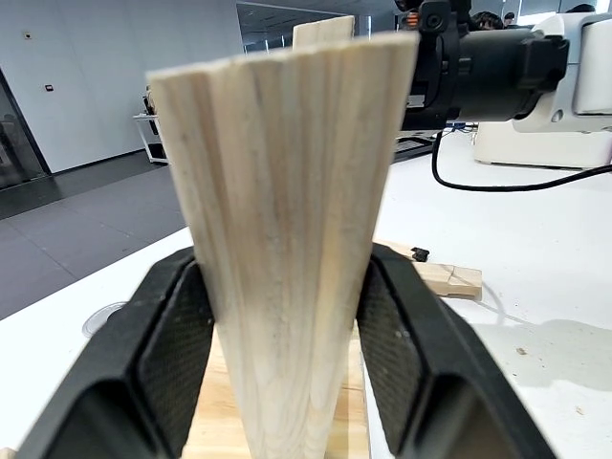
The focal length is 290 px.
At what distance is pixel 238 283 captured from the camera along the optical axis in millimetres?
71

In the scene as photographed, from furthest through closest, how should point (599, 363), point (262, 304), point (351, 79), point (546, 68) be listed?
point (599, 363) → point (546, 68) → point (262, 304) → point (351, 79)

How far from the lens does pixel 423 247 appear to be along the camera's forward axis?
14.63 inches

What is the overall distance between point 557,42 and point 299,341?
19.4 centimetres

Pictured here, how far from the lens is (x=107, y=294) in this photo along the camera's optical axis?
36.2cm

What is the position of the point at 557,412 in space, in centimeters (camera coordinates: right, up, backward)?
(16.3, -11.0, -18.3)

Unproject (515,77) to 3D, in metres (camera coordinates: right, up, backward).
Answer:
(0.116, 0.088, -0.157)

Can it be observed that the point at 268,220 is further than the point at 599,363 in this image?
No

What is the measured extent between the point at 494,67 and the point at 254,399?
19.8 cm

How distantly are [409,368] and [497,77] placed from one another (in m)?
0.175

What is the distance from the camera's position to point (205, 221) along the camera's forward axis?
0.066m

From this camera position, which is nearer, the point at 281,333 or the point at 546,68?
the point at 281,333

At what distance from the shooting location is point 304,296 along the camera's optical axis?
0.236 ft

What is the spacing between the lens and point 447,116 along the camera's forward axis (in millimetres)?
173

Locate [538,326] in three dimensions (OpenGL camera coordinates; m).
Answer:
(0.200, -0.073, -0.244)

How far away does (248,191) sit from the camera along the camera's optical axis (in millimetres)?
61

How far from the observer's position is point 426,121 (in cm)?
17.5

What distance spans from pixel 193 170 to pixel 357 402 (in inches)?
7.46

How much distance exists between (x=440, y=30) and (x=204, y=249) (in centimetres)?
17.1

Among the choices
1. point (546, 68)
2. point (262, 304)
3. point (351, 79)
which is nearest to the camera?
point (351, 79)

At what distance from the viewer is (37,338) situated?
1.016 feet

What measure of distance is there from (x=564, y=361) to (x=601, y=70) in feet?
0.636
